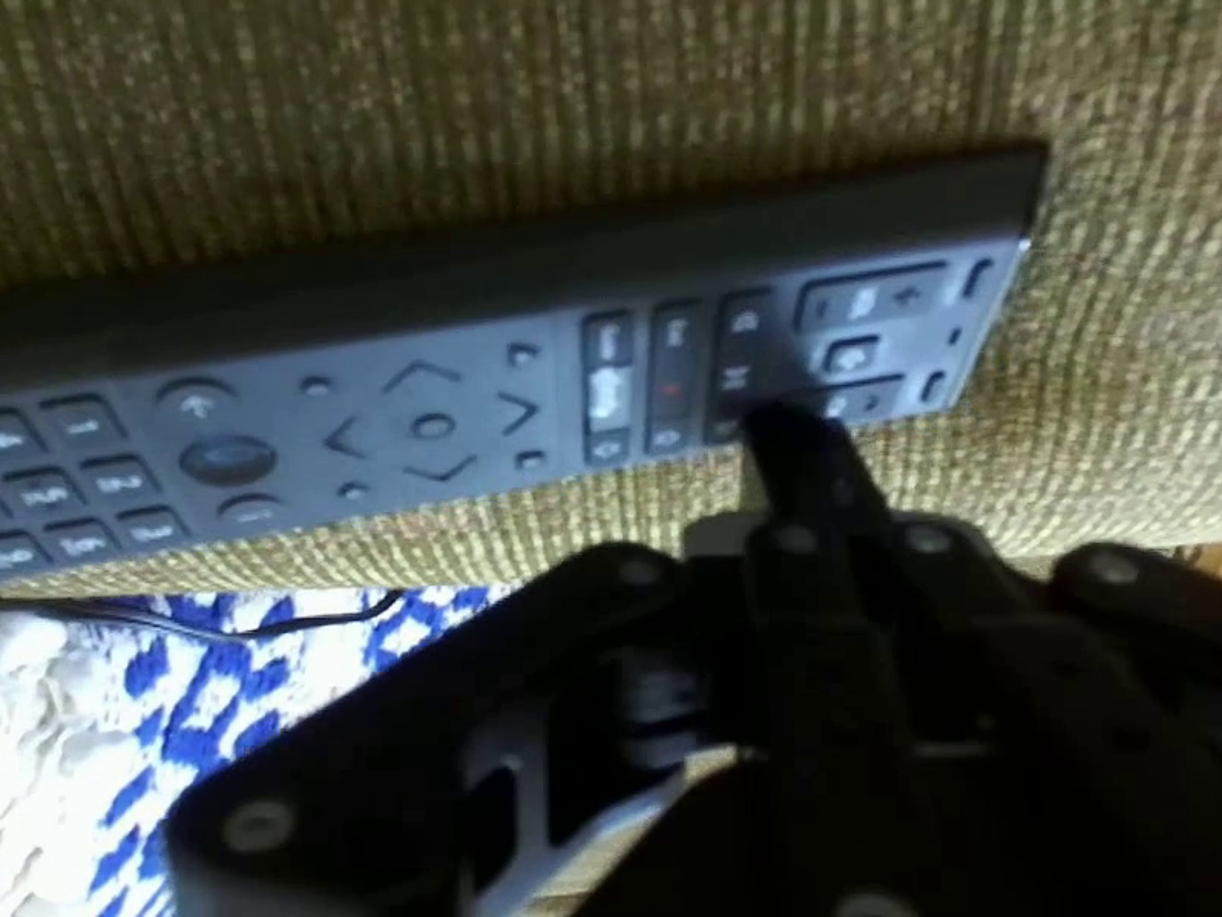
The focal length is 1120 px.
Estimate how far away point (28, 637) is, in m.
0.238
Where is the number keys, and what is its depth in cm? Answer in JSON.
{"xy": [40, 489], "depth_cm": 14.3}
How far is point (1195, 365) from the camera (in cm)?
17.4
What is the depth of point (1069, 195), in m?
0.154
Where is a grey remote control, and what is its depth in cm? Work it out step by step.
Position in the image: (390, 417)
Edge pixels: (309, 251), (354, 517)
Apparent size = √((354 - 309)² + (517 - 251)²) = 270 px
Actual size ≈ 3.9 cm
Depth = focal length · actual size / apparent size = 1120 · 3.9 / 270 = 16.2 cm
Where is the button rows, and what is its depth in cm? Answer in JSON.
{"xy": [673, 351], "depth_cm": 15.0}
